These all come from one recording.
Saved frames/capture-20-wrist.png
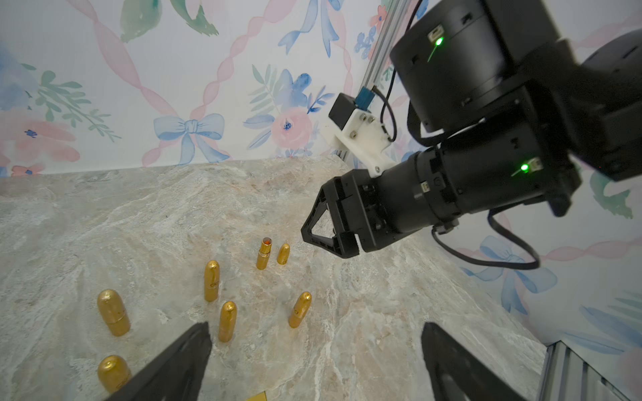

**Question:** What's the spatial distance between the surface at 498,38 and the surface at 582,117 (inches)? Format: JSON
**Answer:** {"estimate_in": 2.2}

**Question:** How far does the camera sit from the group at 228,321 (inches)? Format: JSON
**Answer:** {"estimate_in": 10.4}

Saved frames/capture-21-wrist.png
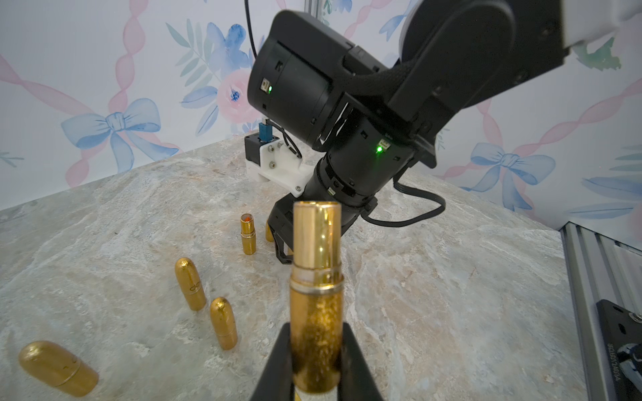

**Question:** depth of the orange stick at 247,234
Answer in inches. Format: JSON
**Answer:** {"estimate_in": 11.8}

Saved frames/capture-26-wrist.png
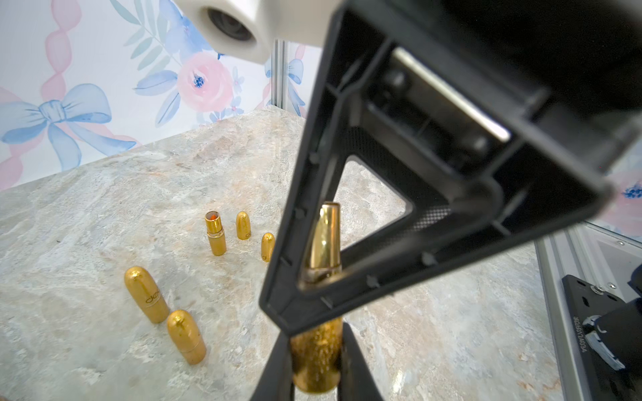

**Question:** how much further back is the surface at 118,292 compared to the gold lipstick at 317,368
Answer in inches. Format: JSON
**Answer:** {"estimate_in": 7.1}

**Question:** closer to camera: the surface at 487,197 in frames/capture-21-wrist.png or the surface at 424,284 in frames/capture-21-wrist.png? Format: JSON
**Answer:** {"estimate": "surface at 424,284 in frames/capture-21-wrist.png"}

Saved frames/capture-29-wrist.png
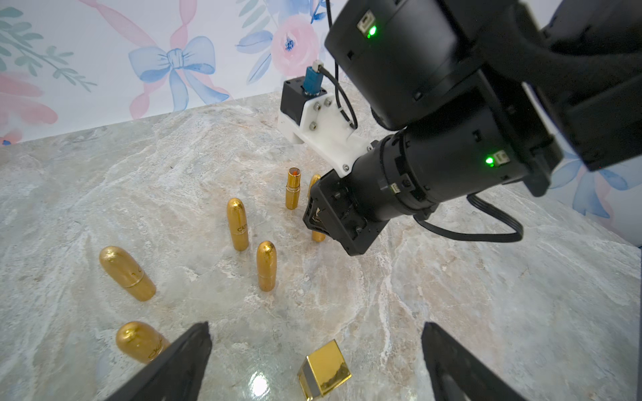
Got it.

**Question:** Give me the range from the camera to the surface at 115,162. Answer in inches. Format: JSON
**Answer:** {"estimate_in": 13.2}

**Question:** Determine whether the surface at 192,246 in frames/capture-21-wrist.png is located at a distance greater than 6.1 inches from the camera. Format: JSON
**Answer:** {"estimate": true}

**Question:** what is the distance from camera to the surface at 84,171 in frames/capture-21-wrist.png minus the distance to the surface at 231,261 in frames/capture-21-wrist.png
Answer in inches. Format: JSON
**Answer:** {"estimate_in": 3.4}

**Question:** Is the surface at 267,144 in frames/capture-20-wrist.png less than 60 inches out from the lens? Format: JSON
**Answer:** {"estimate": true}

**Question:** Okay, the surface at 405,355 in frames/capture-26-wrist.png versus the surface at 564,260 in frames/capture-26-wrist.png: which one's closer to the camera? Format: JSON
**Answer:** {"estimate": "surface at 405,355 in frames/capture-26-wrist.png"}

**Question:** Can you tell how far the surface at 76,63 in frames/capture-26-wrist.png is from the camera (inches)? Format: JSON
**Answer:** {"estimate_in": 13.7}

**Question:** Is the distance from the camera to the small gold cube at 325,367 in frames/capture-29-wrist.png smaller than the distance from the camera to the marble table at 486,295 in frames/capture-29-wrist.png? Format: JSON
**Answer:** {"estimate": true}

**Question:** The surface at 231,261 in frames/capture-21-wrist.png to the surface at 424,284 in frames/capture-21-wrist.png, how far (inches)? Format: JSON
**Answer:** {"estimate_in": 10.8}

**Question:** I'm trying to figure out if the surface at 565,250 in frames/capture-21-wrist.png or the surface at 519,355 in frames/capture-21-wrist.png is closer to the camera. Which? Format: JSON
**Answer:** {"estimate": "surface at 519,355 in frames/capture-21-wrist.png"}

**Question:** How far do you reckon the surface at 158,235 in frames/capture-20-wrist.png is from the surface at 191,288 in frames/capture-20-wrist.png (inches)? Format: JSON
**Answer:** {"estimate_in": 4.6}

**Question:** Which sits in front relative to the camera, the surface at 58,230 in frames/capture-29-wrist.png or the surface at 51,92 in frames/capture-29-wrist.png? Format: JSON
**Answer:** {"estimate": "surface at 58,230 in frames/capture-29-wrist.png"}

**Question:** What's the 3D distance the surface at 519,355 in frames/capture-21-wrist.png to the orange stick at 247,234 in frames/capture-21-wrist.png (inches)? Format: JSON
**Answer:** {"estimate_in": 14.0}

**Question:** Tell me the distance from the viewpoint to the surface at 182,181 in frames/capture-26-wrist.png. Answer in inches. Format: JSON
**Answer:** {"estimate_in": 15.3}

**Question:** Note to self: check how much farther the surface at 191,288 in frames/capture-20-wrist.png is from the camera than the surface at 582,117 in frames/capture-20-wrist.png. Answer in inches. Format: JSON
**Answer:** {"estimate_in": 8.6}

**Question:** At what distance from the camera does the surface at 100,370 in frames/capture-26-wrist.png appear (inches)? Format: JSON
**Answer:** {"estimate_in": 7.8}

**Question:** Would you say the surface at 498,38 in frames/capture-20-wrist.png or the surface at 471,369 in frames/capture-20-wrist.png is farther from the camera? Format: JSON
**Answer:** {"estimate": "surface at 498,38 in frames/capture-20-wrist.png"}

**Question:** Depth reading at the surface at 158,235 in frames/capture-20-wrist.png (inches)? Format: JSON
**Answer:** {"estimate_in": 14.9}

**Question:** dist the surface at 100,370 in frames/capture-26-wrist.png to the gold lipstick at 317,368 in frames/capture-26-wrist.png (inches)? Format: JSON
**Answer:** {"estimate_in": 9.8}

